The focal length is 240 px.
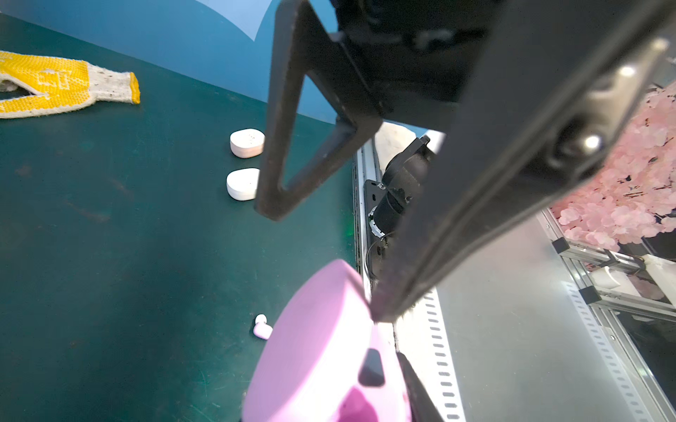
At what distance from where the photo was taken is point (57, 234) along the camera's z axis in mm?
261

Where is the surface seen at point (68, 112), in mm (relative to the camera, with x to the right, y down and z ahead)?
(-383, -167, 345)

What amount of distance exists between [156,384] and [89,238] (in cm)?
17.5

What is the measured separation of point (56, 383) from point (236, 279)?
0.543 ft

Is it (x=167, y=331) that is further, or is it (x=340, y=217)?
(x=340, y=217)

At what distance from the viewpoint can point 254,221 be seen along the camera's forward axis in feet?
1.144

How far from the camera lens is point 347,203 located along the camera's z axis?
0.433 m

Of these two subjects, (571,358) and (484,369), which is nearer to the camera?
(484,369)

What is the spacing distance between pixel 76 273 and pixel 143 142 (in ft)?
0.658

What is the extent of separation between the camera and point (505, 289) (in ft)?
1.453

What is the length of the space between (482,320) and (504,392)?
0.094m

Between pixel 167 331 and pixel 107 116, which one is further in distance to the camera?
pixel 107 116

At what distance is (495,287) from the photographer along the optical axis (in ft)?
1.432

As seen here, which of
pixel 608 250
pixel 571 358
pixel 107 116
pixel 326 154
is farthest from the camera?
pixel 608 250

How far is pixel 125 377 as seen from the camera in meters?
0.219

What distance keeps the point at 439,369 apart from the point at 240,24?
64.4 centimetres

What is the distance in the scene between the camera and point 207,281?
286mm

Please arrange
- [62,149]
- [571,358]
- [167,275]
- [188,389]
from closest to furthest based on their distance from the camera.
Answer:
[188,389] → [167,275] → [62,149] → [571,358]

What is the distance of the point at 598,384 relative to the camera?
397 millimetres

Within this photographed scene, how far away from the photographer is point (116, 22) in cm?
44.8

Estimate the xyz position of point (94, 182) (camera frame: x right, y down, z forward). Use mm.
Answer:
(-305, -64, 305)

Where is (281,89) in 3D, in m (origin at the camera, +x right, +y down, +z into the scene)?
(-0.018, -0.046, 0.081)

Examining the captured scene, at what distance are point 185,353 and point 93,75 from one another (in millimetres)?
440
